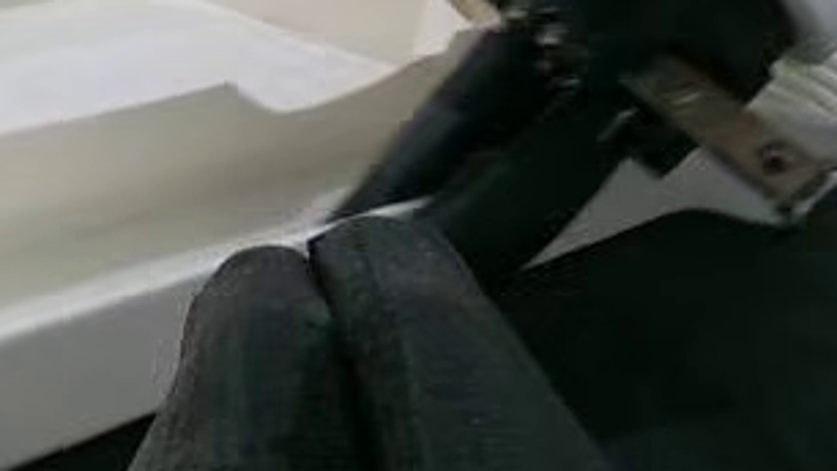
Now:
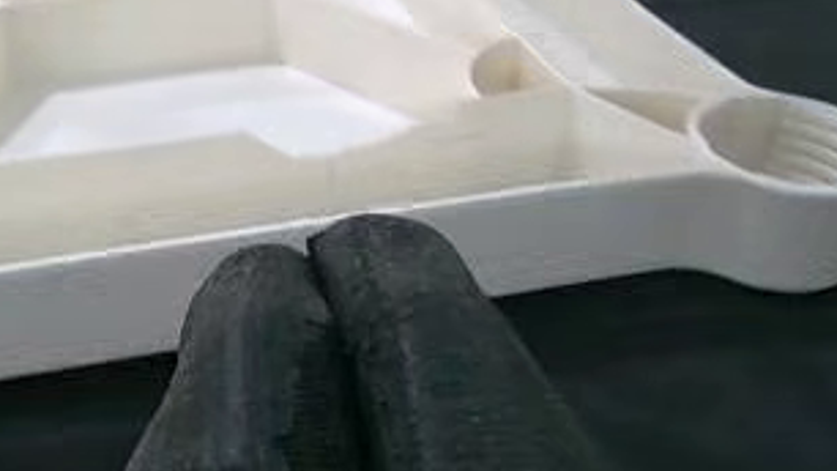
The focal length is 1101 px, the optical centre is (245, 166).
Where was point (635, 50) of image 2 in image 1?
hidden
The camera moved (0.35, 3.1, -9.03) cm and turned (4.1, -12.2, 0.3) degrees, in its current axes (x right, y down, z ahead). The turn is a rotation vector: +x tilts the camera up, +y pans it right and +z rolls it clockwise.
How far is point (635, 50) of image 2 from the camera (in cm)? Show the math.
Same point in image 1: hidden, so can't triangulate
Depth by eye: about 38.6 cm
